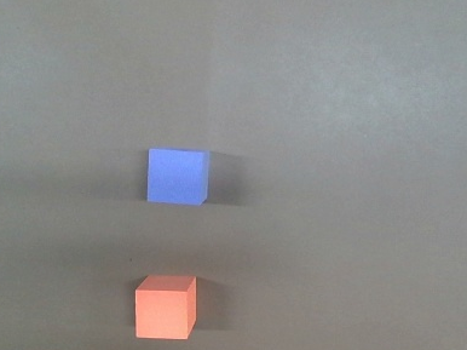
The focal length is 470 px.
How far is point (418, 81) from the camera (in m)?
0.560
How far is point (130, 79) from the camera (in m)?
0.563
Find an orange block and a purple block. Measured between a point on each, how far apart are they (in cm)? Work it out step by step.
Orange block: pixel (166, 307), depth ≈ 55.7 cm
Purple block: pixel (178, 177), depth ≈ 52.6 cm
Gap across the image ≈ 15.3 cm
Depth gap = 55.7 - 52.6 = 3.1 cm
Total distance = sqrt(gap across the image^2 + depth gap^2) = sqrt(15.3^2 + 3.1^2) = 15.6 cm
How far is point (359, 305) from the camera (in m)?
0.613
